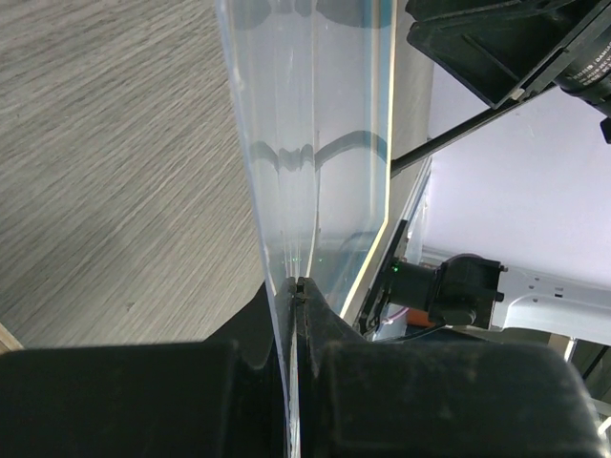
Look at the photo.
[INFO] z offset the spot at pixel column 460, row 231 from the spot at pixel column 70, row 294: 29.7 inches
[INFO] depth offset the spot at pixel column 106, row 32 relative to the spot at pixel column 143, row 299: -1.5 inches
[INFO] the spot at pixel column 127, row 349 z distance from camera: 1.3 inches
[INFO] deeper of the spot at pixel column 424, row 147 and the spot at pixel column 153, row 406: the spot at pixel column 424, row 147
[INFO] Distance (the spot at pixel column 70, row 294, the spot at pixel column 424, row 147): 14.0 inches
